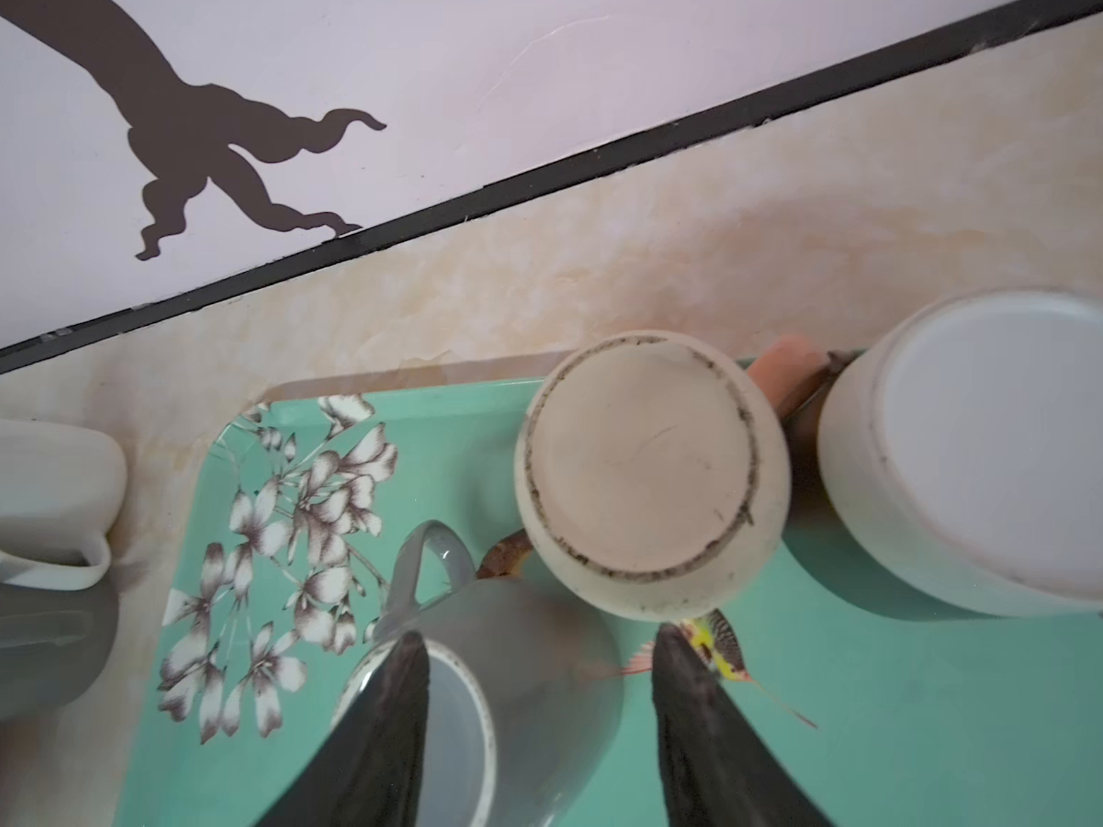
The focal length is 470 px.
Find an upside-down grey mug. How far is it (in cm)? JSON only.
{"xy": [561, 713], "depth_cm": 15.6}
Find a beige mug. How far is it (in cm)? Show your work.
Location: (647, 473)
Opposite edges: (514, 476), (790, 476)
Size in pixels = 790 - 514 = 276 px
True size ~ 8.1 cm
Depth = focal length * true size / size in pixels = 470 * 8.1 / 276 = 13.8 cm
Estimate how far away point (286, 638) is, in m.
0.271
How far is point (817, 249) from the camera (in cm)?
24.2
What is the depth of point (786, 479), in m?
0.134
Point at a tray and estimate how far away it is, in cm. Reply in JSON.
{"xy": [942, 713], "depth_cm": 17.3}
